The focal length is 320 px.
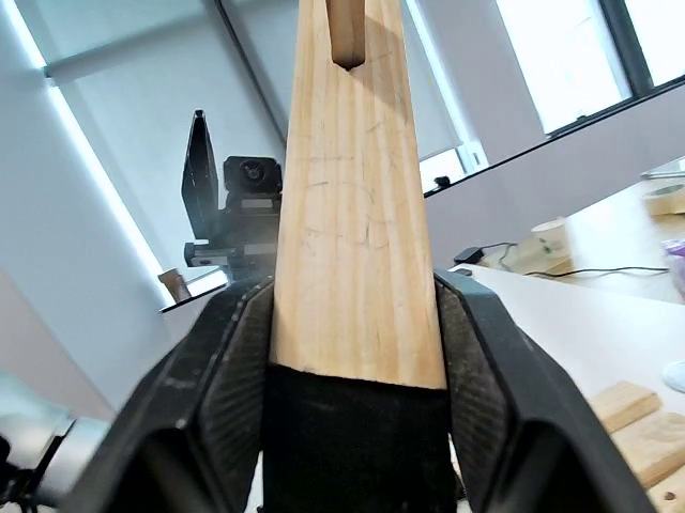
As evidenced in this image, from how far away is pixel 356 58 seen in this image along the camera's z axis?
0.345 feet

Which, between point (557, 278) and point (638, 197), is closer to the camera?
point (557, 278)

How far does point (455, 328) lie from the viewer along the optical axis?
0.230 ft

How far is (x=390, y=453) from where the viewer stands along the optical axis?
7.1cm

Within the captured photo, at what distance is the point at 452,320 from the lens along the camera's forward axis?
7.2cm

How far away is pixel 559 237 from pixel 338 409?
933 mm

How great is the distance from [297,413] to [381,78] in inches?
3.90

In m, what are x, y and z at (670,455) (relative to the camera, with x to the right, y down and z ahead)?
(0.262, 0.157, 0.259)

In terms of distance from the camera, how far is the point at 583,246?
0.845m

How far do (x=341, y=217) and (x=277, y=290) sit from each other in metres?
0.026

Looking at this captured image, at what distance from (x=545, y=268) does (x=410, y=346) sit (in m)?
0.889

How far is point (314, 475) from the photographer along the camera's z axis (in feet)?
0.234

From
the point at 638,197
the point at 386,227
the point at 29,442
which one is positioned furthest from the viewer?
the point at 638,197

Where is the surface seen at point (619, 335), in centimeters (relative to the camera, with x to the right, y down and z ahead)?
(37.4, 9.8, 45.4)

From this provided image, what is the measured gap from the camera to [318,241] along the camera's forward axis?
0.085m

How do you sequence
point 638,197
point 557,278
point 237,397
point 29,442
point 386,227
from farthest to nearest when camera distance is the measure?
1. point 638,197
2. point 557,278
3. point 29,442
4. point 386,227
5. point 237,397

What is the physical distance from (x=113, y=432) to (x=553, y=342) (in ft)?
1.897

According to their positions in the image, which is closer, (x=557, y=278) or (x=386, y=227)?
(x=386, y=227)

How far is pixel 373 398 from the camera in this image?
0.072 metres

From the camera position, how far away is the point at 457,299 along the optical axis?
2.79 inches

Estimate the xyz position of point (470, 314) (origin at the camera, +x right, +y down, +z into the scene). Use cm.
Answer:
(2.4, 1.0, 6.5)

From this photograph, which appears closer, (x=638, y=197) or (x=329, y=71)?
(x=329, y=71)

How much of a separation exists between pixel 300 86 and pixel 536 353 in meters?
0.100
